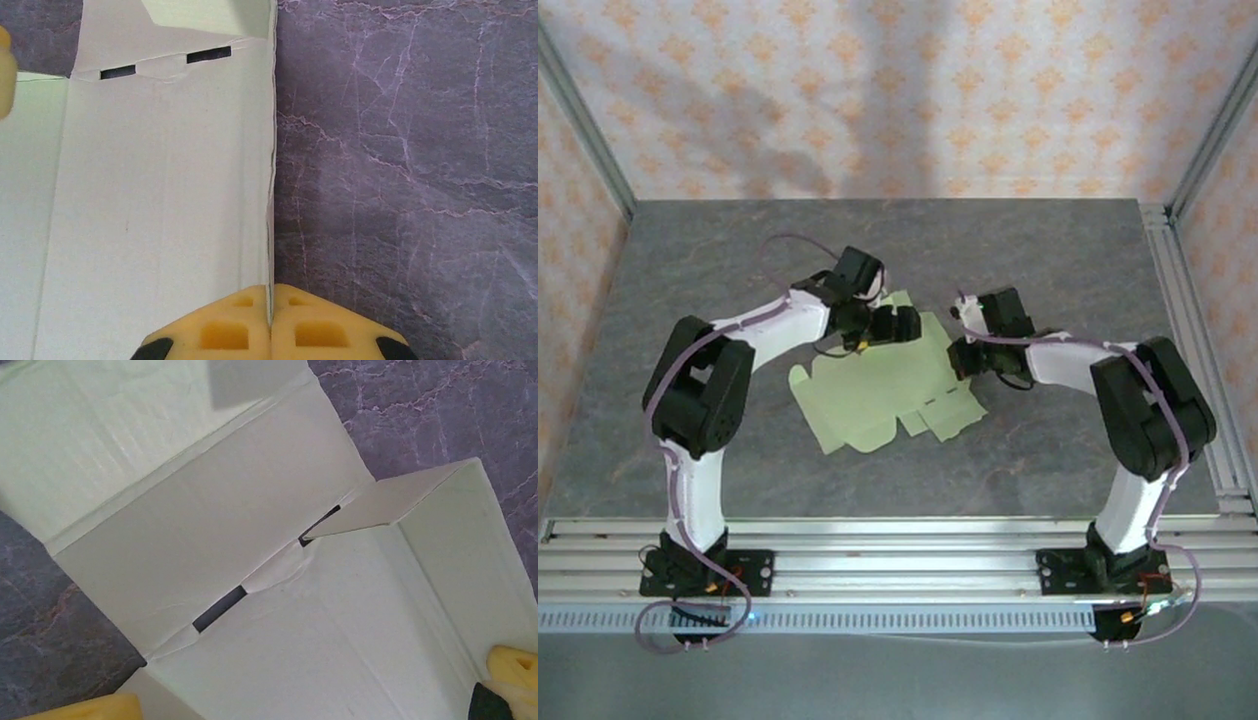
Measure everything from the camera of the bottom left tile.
[INFO] fingertip plane to the paper box at pixel (285, 646): 4.3 cm
[INFO] side shift to align with the paper box at pixel (285, 646): 0.7 cm left
